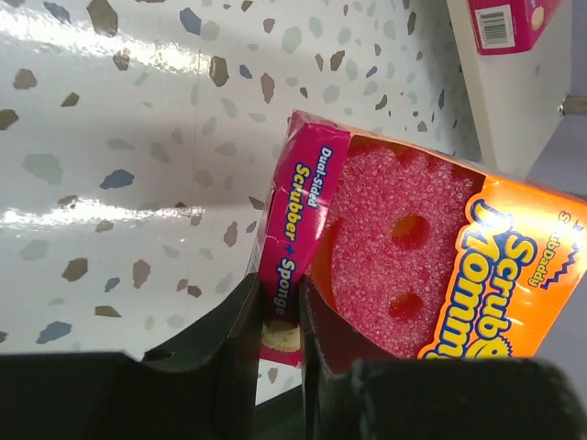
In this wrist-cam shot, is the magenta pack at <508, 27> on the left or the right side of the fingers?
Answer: right
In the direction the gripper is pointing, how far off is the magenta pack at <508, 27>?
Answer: 21.9 cm
